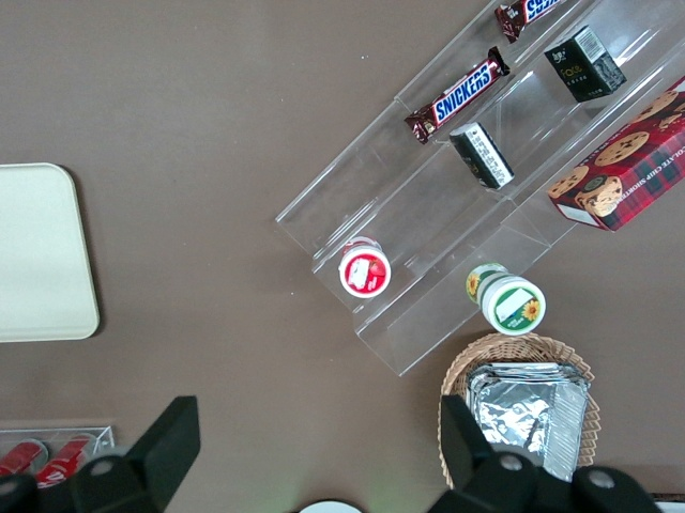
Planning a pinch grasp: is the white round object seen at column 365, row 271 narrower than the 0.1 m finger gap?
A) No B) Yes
B) Yes

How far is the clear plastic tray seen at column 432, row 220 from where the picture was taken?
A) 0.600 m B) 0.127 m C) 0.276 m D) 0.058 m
A) 0.600 m

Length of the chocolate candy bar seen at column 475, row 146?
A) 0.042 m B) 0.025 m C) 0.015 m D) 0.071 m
D) 0.071 m

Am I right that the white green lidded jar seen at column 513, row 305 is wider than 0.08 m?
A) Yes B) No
B) No

